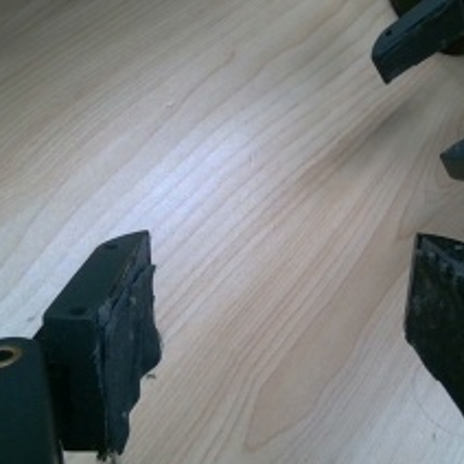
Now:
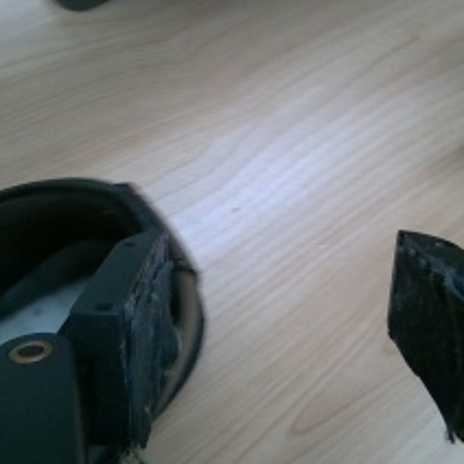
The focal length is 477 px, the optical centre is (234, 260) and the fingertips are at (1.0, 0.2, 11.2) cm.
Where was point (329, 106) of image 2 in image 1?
[138, 157]
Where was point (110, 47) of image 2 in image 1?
out of view
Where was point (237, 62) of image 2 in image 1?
[12, 125]
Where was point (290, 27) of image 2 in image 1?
[77, 68]
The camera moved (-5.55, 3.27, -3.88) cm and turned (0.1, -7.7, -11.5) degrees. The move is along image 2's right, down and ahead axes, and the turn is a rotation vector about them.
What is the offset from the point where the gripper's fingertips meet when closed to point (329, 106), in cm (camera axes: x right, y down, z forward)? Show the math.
Same point in image 1: (138, 157)
Lens distortion: small
With the camera's turn undone = (138, 157) rotated by (-0.1, 7.7, 11.5) degrees = (225, 149)
Disparity in x = 225 - 329 = -104 px
Pixels from centre = 225 - 234 = -9 px
Depth = (focal length × move right - pixels from centre × move ahead) / disparity = (477 × (-5.55) - (-9) × (-3.88)) / (-104) = (-2647.35 - 34.92) / (-104) = -2682.27 / (-104) = 25.8 cm
Right of the camera = (x - centre x) × depth / focal length = (329 - 234) × 25.8 / 477 = 5.1 cm
Down from the camera = (y - centre y) × depth / focal length = (106 - 260) × 25.8 / 477 = -8.3 cm
Offset = (right, down, depth) - fingertips = (5.1, -8.3, 25.8) - (1.0, 0.2, 11.2) = (4.1, -8.5, 14.6) cm
Between the fingers? no
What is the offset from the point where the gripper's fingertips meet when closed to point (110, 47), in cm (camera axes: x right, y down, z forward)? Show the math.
Same point in image 1: out of view, so can't triangulate
Depth ≈ 23.9 cm
Right of the camera ≈ -6.3 cm
Down from the camera ≈ -10.8 cm
Offset = (right, down, depth) - fingertips = (-6.3, -10.8, 23.9) - (1.0, 0.2, 11.2) = (-7.3, -11.0, 12.7) cm
Between the fingers? no
